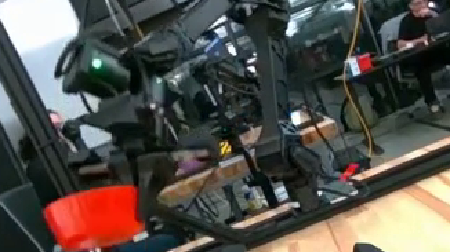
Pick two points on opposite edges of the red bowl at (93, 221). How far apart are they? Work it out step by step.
Physical size ≈ 6.4 cm
Edge pixels: (88, 191), (99, 246)
Size in pixels = sqrt((99 - 88)^2 + (246 - 191)^2) = 56 px
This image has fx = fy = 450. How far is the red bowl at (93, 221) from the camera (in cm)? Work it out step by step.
Distance = focal length * physical size / size in pixels = 450 * 6.4 / 56 = 51.4 cm
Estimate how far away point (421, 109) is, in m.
4.230
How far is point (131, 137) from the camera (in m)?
0.538
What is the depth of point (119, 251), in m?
0.801
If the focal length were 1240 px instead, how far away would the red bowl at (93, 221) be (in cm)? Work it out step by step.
Distance = focal length * physical size / size in pixels = 1240 * 6.4 / 56 = 141.7 cm
